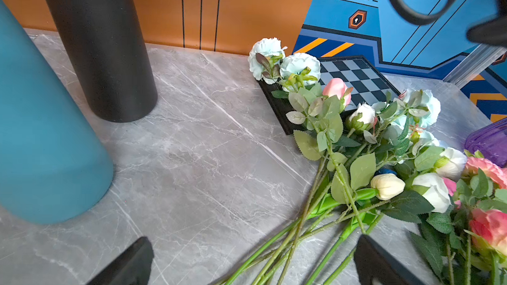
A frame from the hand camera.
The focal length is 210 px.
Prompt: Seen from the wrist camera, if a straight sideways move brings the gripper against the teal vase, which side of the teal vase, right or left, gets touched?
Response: Right

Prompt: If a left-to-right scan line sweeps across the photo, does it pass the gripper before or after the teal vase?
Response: After

